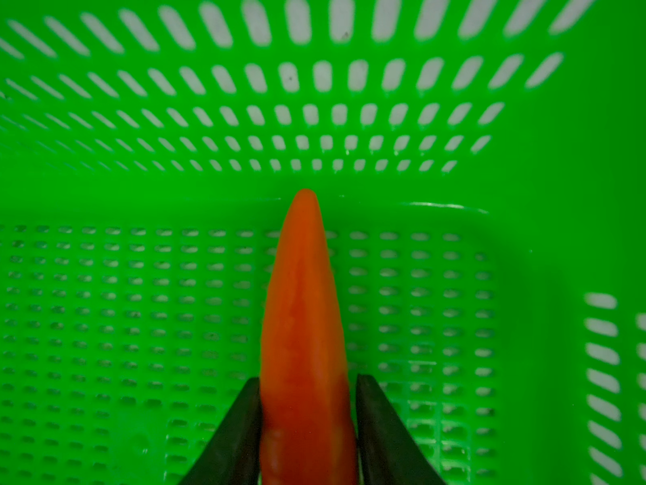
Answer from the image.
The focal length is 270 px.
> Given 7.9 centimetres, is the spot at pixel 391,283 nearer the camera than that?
no
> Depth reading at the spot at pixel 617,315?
8.2 centimetres
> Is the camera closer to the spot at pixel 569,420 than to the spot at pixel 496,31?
no
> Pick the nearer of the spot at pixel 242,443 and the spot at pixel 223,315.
the spot at pixel 242,443
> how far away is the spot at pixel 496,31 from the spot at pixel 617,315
8.0 centimetres
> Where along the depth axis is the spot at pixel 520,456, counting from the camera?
10.2 centimetres
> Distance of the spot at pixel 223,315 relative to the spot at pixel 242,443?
5.3 centimetres
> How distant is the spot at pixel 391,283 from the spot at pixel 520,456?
7.1 centimetres
